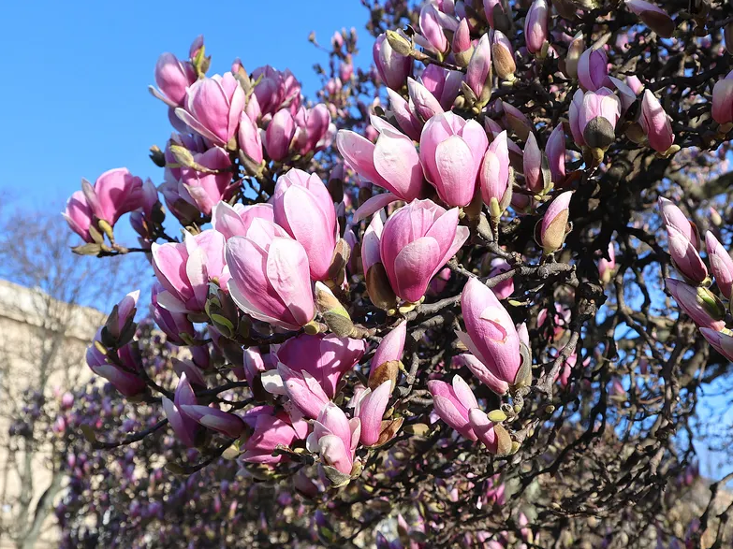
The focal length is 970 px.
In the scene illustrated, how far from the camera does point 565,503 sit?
141 inches

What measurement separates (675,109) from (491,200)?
1.20 metres

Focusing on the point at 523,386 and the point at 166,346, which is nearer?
the point at 523,386

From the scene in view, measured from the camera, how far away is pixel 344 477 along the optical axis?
1.85 metres

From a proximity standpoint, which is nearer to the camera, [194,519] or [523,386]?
[523,386]

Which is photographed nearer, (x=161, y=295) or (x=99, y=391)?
(x=161, y=295)

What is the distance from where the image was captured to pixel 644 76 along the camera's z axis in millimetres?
3396

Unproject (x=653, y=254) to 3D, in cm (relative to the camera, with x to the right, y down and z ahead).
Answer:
(98, -7, 325)

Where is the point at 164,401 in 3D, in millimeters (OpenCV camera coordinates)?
(-522, 329, 2576)

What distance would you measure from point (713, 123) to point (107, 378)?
185 cm

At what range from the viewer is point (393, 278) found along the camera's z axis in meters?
1.91

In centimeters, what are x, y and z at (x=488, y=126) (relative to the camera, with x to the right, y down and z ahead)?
(32, -39, 251)

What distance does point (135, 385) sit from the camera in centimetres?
279

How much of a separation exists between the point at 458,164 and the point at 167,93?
50.4 inches

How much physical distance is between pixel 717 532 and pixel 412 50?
2.02 meters

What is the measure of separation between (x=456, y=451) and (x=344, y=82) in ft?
17.9

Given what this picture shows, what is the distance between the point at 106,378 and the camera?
268cm

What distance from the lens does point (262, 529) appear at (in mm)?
8544

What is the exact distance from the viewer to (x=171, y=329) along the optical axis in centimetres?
240

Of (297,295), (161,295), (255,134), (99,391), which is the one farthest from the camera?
(99,391)

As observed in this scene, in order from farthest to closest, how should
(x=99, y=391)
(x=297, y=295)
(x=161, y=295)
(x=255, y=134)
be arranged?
(x=99, y=391) > (x=255, y=134) > (x=161, y=295) > (x=297, y=295)

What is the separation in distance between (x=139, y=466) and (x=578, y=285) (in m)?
12.1

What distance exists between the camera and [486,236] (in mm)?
2083
